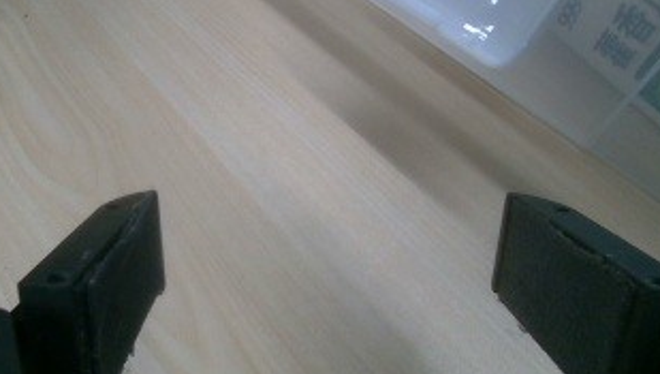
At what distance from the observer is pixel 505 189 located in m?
0.177

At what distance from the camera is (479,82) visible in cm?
20.0

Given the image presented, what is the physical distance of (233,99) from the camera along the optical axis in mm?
198

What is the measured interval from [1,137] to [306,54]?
140mm

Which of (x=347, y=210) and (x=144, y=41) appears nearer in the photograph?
(x=347, y=210)

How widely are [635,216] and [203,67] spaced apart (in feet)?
0.589

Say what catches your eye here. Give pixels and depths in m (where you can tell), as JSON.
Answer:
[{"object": "table", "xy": [186, 195], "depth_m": 0.178}, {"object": "clear box", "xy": [517, 26]}]

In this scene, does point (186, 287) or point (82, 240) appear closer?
point (82, 240)

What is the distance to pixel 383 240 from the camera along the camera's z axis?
0.169 metres

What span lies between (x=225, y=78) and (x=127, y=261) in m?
0.142

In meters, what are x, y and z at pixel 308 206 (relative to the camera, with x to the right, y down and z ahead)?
(-0.008, 0.007, 0.175)

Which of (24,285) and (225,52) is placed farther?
(225,52)

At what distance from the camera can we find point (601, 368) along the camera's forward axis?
0.247 feet

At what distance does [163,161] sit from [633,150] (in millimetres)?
180

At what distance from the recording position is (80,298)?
0.062m

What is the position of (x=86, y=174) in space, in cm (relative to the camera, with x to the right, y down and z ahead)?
(-10.0, -0.5, 18.2)

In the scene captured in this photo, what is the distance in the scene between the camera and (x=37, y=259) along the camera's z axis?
166 millimetres

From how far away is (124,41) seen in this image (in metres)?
0.215
